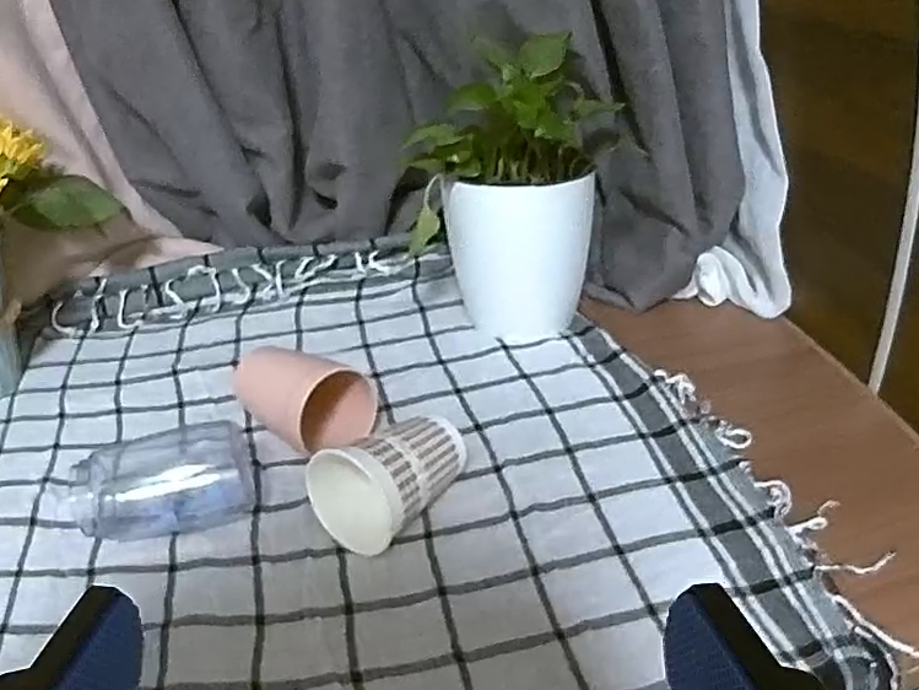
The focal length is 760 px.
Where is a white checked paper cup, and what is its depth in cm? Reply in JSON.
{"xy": [374, 485], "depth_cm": 45.1}
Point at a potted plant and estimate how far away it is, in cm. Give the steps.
Position in the image: (517, 146)
Opposite edges: (408, 156), (594, 200)
Apparent size = √((594 − 408)² + (200 − 156)²) = 191 px
Real size ≈ 16.7 cm
Distance = focal length × real size / apparent size = 760 × 16.7 / 191 = 66.5 cm
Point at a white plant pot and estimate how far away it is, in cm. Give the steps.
Position in the image: (517, 241)
Opposite edges: (455, 265), (588, 255)
Apparent size = √((588 − 455)² + (265 − 255)²) = 133 px
Real size ≈ 12.2 cm
Distance = focal length × real size / apparent size = 760 × 12.2 / 133 = 69.7 cm
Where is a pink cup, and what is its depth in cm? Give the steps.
Position in the image: (313, 402)
Opposite edges: (293, 446), (315, 356)
Apparent size = √((315 − 293)² + (446 − 356)²) = 93 px
Real size ≈ 6.7 cm
Distance = focal length × real size / apparent size = 760 × 6.7 / 93 = 54.8 cm
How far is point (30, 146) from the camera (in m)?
0.636
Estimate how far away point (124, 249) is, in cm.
81.9
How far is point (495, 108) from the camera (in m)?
0.596
